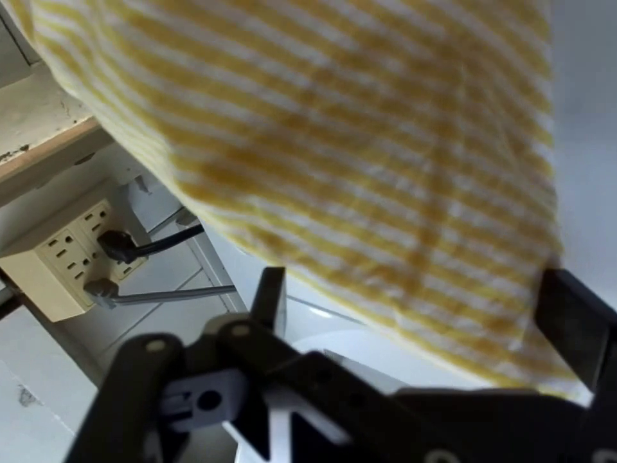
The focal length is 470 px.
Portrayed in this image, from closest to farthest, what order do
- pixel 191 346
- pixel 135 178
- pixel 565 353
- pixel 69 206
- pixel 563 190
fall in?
pixel 191 346
pixel 565 353
pixel 563 190
pixel 69 206
pixel 135 178

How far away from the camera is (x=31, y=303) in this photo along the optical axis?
477 mm

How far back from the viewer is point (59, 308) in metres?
0.47

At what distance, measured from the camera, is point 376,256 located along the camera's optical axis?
0.15m

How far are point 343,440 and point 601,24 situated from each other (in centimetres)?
12.8

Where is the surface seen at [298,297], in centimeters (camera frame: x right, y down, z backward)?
(-0.7, 5.0, -35.8)

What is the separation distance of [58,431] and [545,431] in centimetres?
59.7

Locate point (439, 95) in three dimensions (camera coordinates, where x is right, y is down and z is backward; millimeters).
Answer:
(39, -40, -139)

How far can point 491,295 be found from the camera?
148mm

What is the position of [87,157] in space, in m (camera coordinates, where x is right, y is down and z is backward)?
(-0.229, -0.076, -0.495)

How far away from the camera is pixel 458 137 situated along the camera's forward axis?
5.52 inches

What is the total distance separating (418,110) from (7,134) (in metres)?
0.58

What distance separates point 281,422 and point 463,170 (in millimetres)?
90

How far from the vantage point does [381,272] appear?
149 mm

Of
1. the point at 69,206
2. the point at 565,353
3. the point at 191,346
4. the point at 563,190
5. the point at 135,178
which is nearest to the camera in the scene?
the point at 191,346

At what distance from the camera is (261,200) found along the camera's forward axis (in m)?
0.15

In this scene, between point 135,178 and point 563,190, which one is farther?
point 135,178

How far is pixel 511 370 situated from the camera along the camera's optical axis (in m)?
0.15

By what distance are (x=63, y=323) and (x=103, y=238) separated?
0.12 meters

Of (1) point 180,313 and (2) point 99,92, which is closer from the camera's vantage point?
(2) point 99,92

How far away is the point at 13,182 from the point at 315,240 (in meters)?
0.43

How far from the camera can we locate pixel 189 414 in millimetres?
114

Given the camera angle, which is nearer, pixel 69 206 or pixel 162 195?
pixel 69 206
